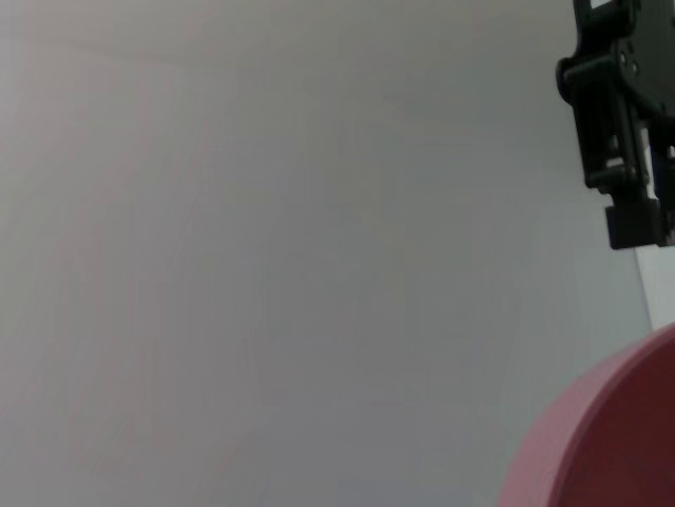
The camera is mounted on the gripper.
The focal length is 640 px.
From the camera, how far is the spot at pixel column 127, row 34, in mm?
roughly 578 mm

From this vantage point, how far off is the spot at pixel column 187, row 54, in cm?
roughly 59.3 cm

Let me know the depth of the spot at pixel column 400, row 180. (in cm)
roughly 61.2 cm

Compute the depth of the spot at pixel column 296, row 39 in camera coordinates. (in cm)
roughly 62.6 cm

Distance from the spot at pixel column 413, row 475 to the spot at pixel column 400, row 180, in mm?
roughly 267 mm

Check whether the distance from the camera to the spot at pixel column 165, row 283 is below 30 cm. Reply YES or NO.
NO

